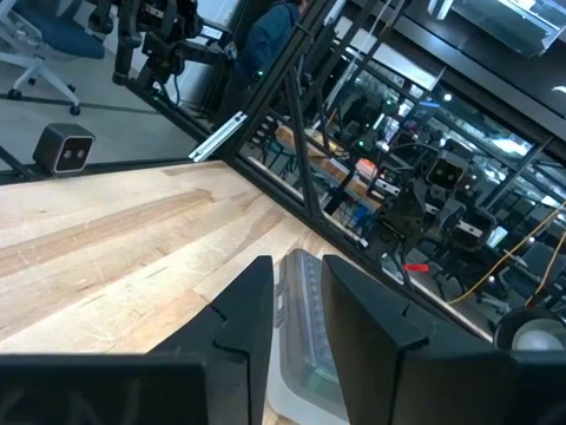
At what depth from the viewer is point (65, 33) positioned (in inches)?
91.50

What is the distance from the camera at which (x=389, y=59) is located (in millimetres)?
4107

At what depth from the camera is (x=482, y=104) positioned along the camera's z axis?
3.950 meters

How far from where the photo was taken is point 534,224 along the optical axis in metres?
3.972

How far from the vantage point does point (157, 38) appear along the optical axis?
32.05 inches

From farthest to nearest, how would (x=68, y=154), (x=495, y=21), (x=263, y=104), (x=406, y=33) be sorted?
(x=406, y=33) → (x=495, y=21) → (x=263, y=104) → (x=68, y=154)

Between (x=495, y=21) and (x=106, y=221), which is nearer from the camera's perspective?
(x=106, y=221)

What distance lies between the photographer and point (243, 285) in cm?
8.5

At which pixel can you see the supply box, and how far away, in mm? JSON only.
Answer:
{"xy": [305, 325], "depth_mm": 351}

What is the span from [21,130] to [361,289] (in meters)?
2.396

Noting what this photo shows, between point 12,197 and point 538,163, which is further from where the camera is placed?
point 538,163

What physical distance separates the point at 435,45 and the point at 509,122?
1084 millimetres

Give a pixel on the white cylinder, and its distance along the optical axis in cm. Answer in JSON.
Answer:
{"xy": [538, 337], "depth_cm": 57.1}

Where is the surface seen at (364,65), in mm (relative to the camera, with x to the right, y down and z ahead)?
(839, -1511, 3957)

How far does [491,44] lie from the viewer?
3851 millimetres

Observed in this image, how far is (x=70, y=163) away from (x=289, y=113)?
464mm

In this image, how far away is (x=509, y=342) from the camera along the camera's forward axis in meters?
0.603

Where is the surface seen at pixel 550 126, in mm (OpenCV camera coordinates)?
(2634, -844, 3836)

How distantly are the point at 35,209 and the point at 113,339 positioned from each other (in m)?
0.155
